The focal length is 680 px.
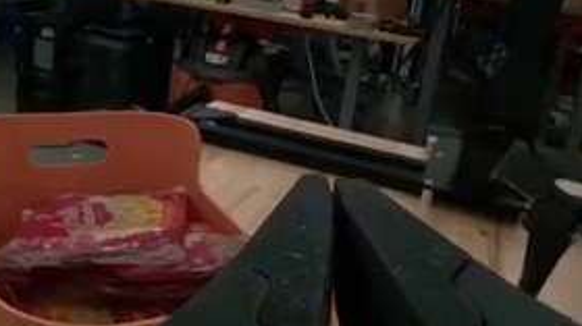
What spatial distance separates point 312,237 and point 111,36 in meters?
3.02

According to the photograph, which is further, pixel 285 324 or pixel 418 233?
pixel 418 233

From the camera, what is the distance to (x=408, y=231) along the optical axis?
0.273 feet

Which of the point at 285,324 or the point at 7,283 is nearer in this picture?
the point at 285,324

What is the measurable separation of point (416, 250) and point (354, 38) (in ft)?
9.21

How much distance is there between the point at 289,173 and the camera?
0.80 meters

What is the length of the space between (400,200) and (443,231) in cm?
7.9

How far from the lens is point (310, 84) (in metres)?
3.27

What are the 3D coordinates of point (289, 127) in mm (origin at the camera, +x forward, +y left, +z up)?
(914, 2, 49)

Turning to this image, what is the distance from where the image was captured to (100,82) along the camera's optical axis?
295.3 centimetres

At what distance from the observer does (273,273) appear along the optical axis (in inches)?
2.83

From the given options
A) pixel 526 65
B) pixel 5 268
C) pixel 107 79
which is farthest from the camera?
pixel 107 79

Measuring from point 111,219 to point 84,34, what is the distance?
8.921 ft

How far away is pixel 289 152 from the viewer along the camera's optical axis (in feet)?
2.72

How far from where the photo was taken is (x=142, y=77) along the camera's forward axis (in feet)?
9.87

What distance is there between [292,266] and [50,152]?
0.47 meters

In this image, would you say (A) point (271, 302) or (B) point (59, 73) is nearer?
(A) point (271, 302)

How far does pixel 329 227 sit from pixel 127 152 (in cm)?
46.7

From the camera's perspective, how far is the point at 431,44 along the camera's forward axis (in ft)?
9.38

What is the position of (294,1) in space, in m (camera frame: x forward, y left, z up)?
(3.213, -0.013, 0.788)

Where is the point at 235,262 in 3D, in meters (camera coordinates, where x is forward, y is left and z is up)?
(0.075, 0.006, -0.011)

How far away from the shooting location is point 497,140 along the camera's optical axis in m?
0.74

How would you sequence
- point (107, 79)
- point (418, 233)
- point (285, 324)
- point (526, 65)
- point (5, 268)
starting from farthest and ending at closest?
point (107, 79) → point (526, 65) → point (5, 268) → point (418, 233) → point (285, 324)
